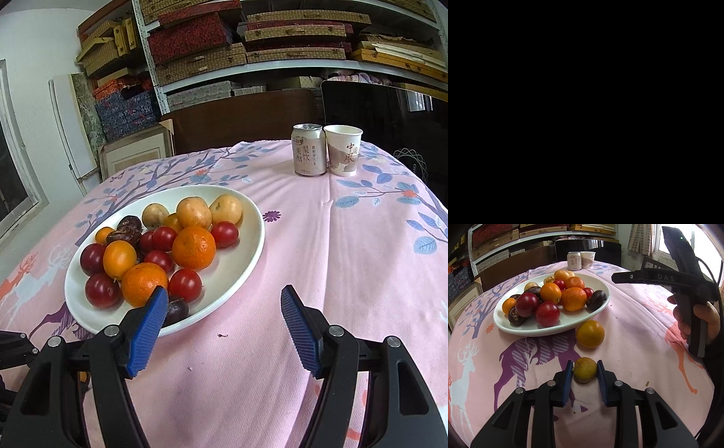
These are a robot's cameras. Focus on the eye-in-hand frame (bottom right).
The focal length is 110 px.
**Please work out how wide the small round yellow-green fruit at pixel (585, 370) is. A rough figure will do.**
1 inch

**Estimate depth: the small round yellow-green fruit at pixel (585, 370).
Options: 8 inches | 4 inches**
4 inches

